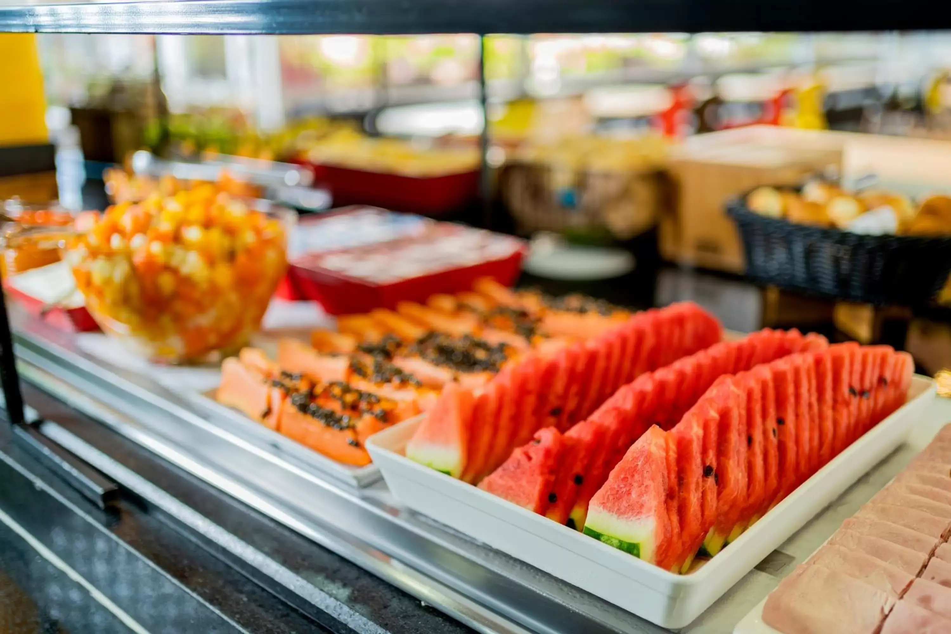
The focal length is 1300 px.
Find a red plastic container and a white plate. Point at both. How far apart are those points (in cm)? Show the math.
Red plastic container: at (408, 287), depth ~ 164.0 cm
White plate: at (282, 445), depth ~ 125.5 cm
Gap across the image ~ 19.1 cm
Depth gap = 164.0 - 125.5 = 38.5 cm
Distance = sqrt(gap across the image**2 + depth gap**2) = sqrt(19.1**2 + 38.5**2) = 43.0 cm
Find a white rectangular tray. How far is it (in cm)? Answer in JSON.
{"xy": [611, 562], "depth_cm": 99.6}
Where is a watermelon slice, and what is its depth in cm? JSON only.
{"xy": [728, 461], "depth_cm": 104.7}
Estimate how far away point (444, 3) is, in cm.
91.4
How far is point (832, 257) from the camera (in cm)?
170.4
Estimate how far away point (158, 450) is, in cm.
133.6
